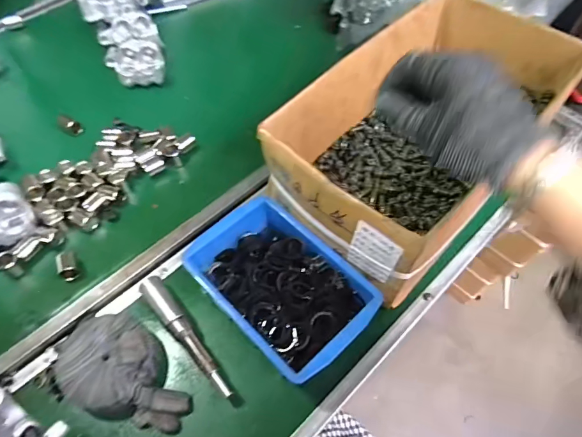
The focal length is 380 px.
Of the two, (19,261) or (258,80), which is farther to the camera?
(258,80)

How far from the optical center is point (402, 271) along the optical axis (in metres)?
0.38

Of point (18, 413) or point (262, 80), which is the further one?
point (262, 80)

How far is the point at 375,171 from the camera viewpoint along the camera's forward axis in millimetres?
541

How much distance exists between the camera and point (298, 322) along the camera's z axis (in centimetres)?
40.4

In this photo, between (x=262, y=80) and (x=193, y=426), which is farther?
(x=262, y=80)

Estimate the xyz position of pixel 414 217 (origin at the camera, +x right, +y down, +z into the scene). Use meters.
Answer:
(0.154, 0.001, 0.476)

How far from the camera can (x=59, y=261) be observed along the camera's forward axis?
46.3 centimetres

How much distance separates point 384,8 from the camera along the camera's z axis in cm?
68.5

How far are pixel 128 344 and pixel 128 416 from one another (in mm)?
77

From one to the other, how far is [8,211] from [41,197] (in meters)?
0.04

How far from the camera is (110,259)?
510mm

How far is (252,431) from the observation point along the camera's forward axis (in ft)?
1.24

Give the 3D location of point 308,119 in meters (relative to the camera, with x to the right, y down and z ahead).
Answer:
(0.021, -0.115, 0.461)

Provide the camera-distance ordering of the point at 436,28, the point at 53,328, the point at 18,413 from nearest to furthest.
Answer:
the point at 18,413 < the point at 53,328 < the point at 436,28

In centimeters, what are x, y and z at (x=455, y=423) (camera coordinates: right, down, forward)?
(46.7, 58.3, 102.6)

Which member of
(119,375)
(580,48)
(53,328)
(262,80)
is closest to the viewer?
(119,375)

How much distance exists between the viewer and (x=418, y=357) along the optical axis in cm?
110.3

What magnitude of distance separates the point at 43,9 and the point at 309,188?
74.4cm

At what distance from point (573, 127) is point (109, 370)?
763mm

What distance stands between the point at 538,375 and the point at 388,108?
107.2 centimetres

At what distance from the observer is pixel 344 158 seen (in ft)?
1.84

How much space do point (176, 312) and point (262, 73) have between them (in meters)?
0.49
